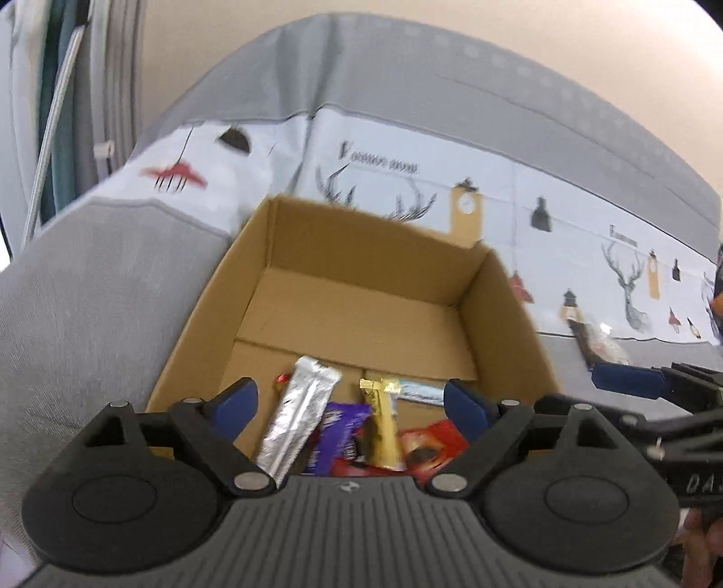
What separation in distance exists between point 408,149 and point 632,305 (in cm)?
62.9

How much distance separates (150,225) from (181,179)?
9.1 cm

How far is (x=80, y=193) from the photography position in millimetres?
543

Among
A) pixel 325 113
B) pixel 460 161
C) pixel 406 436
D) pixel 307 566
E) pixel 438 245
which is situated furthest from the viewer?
pixel 460 161

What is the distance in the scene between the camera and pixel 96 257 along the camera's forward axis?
0.20 metres

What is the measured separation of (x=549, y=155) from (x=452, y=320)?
1.430ft

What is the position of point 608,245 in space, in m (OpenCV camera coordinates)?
(0.579, -0.129, 0.598)

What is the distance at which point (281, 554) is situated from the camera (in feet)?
0.13

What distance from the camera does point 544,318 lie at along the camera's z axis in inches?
20.64

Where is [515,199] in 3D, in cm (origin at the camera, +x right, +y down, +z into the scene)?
(29.6, -18.8, 54.9)

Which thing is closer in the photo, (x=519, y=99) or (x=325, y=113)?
(x=325, y=113)

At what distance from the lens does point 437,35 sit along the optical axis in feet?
1.63

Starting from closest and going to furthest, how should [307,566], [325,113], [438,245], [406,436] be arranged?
[307,566]
[406,436]
[438,245]
[325,113]

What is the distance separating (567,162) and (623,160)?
0.22 meters

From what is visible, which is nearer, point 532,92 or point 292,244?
point 292,244

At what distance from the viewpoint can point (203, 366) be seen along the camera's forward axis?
236mm

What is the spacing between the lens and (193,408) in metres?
0.09

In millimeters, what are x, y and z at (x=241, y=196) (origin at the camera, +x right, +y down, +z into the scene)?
(-130, -123, 362)

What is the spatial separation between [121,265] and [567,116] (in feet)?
2.68

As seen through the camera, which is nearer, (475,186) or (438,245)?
(438,245)

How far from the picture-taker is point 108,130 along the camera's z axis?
567mm

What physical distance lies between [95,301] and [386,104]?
51.4 centimetres

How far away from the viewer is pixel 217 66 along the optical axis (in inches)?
19.00
